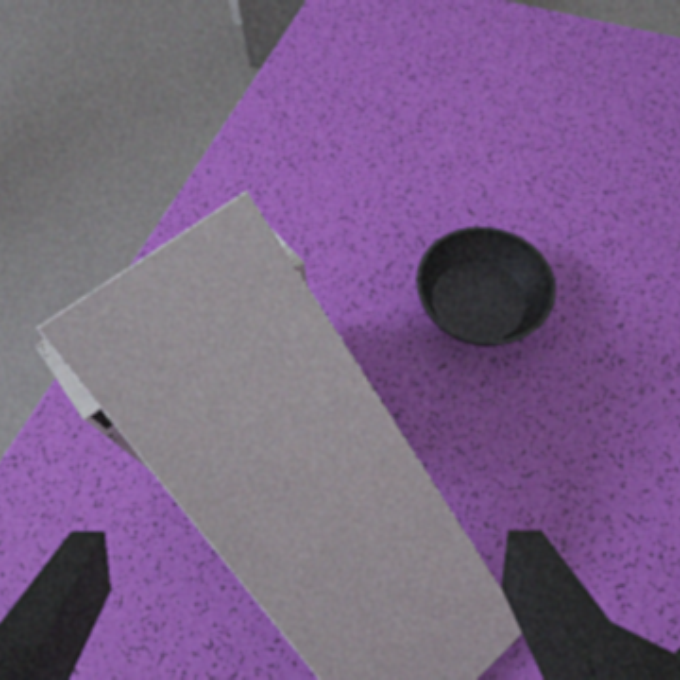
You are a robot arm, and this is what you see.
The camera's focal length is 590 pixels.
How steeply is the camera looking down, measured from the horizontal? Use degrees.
around 64°
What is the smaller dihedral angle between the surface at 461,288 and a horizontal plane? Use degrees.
around 0°
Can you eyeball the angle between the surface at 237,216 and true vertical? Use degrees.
around 52°
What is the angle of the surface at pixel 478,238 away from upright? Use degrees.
around 23°
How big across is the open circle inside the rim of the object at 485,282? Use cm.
around 7.2 centimeters
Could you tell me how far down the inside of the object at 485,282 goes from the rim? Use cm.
around 2.0 centimeters
